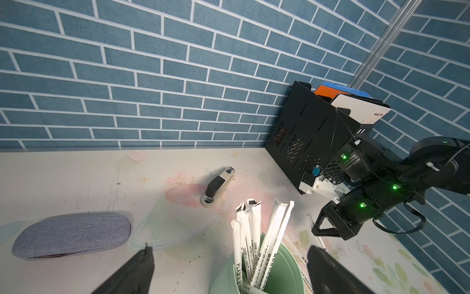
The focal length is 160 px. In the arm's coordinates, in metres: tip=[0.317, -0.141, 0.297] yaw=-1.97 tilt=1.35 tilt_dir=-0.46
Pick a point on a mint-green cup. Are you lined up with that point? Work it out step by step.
Mint-green cup: at (284, 281)
Going straight down, the gripper lands: below the picture
Offset right in the picture ≈ 0.130 m
Offset up in the picture ≈ 0.035 m
Picture right, in the arm's axes = (cos(yaw), sin(yaw)) = (cos(-1.97), sin(-1.97)) = (-0.389, -0.921)
Picture up, in the arm's axes = (-sin(yaw), cos(yaw)) = (0.921, -0.389)
Move = offset right × picture right + offset up × picture up = 0.130 × (-0.389, -0.921) + 0.035 × (0.921, -0.389) = (-0.018, -0.133) m
Goal = tip + move = (0.317, -0.141) + (-0.018, -0.133) = (0.299, -0.274) m
Distance to move = √((-0.018)² + (-0.133)²) = 0.134 m
Lined up (within 0.02 m)? 0.134 ≥ 0.02, so no
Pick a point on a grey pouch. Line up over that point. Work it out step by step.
Grey pouch: at (79, 234)
Going straight down, the gripper lands: below the picture
Offset right in the picture ≈ -0.207 m
Offset up in the picture ≈ 0.106 m
Picture right, in the arm's axes = (cos(yaw), sin(yaw)) = (cos(-1.97), sin(-1.97)) = (-0.389, -0.921)
Picture up, in the arm's axes = (-sin(yaw), cos(yaw)) = (0.921, -0.389)
Move = offset right × picture right + offset up × picture up = -0.207 × (-0.389, -0.921) + 0.106 × (0.921, -0.389) = (0.178, 0.149) m
Goal = tip + move = (0.317, -0.141) + (0.178, 0.149) = (0.495, 0.008) m
Distance to move = √(0.178² + 0.149²) = 0.232 m
Lined up to begin with (within 0.02 m)? 0.232 ≥ 0.02, so no
